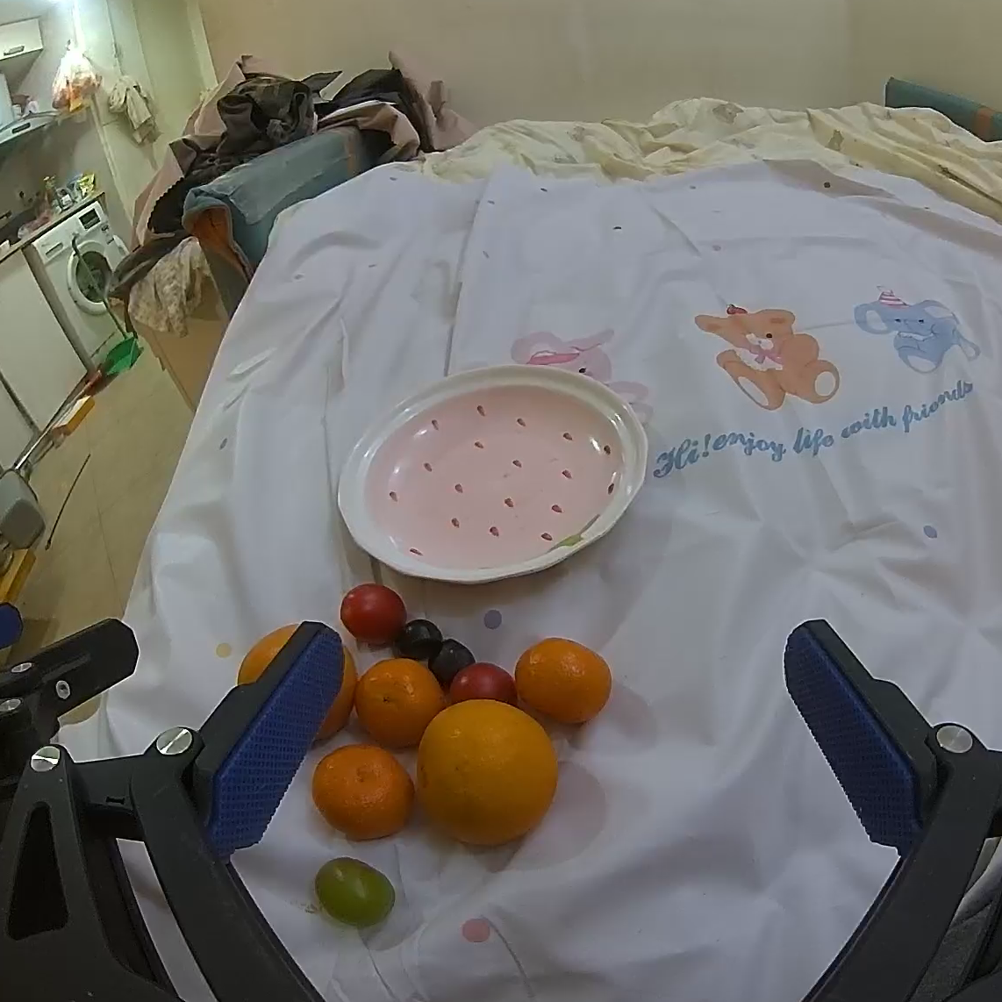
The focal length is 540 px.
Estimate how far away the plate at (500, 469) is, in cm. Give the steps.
Actual size ~ 19.8 cm
Opposite edges: (339, 503), (646, 443)
Size in pixels = sqrt((646 - 339)**2 + (503 - 443)**2) = 313 px
Distance from the camera = focal length * actual size / size in pixels = 540 * 19.8 / 313 = 34.2 cm
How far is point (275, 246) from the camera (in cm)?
52.9
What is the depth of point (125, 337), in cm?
187.1
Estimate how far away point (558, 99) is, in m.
1.317
